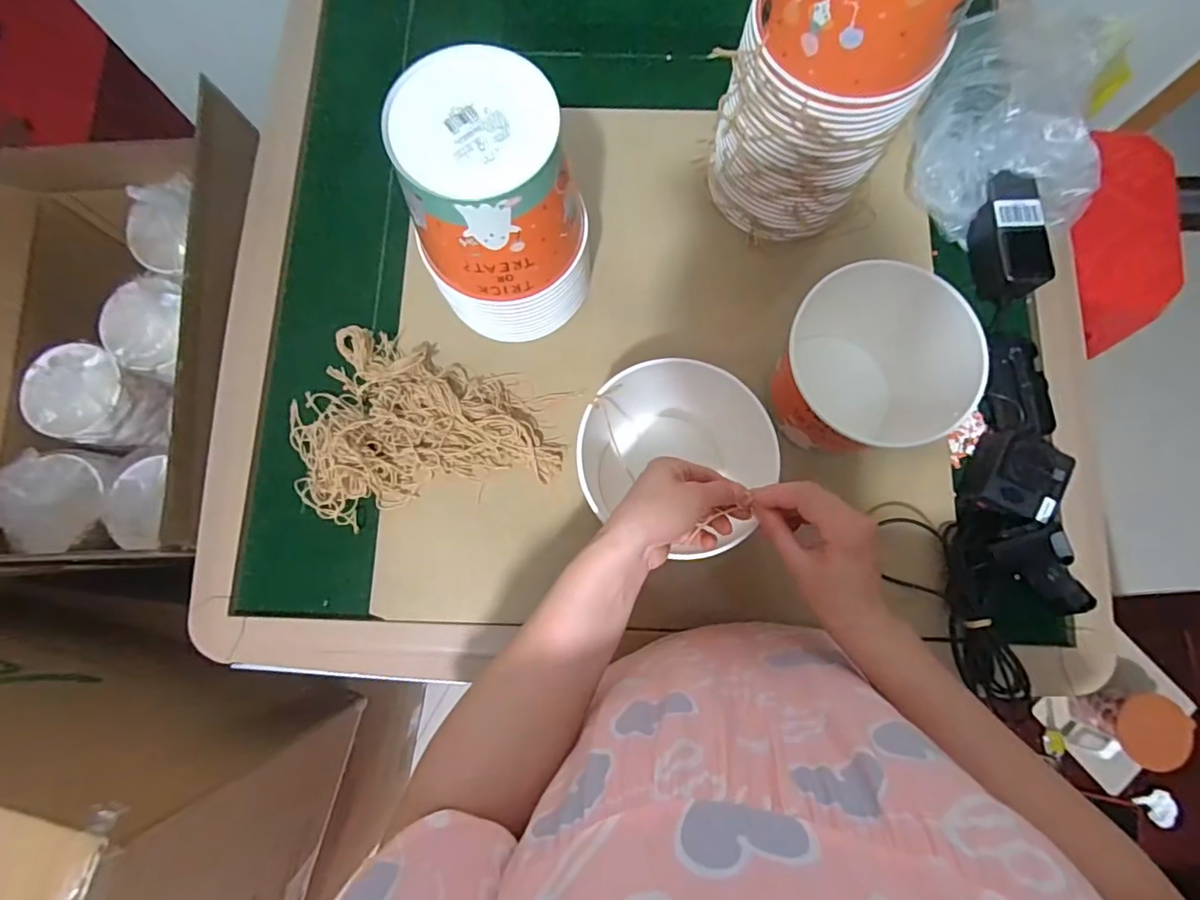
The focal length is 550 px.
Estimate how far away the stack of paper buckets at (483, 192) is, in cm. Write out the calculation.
Edges: (446, 47), (543, 337)
True span ≈ 28.5 cm
Span in the image = √((543 − 446)² + (337 − 47)²) = 306 px
Distance = focal length × true span / span in the image = 550 × 28.5 / 306 = 51.2 cm
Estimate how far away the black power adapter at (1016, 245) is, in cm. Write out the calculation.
Edges: (996, 174), (1020, 298)
True span ≈ 14.1 cm
Span in the image = √((1020 − 996)² + (298 − 174)²) = 126 px
Distance = focal length × true span / span in the image = 550 × 14.1 / 126 = 61.5 cm
